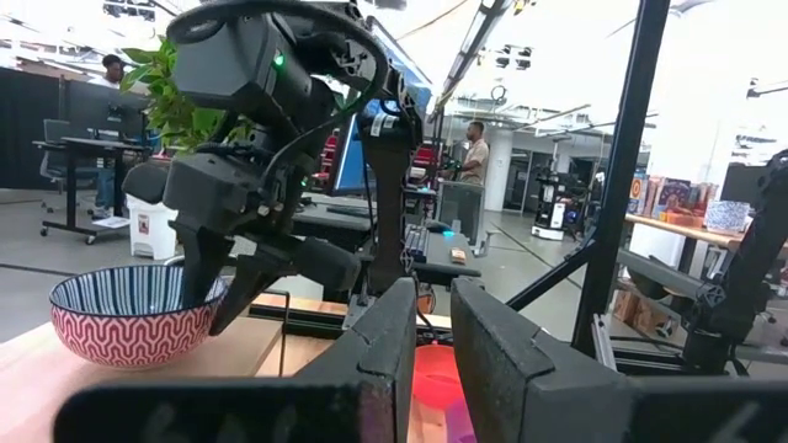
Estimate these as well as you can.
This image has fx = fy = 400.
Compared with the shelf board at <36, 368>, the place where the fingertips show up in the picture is higher.
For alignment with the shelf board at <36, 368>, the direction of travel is left.
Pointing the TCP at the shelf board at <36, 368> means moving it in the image down.
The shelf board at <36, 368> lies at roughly 0.29 m from the camera.
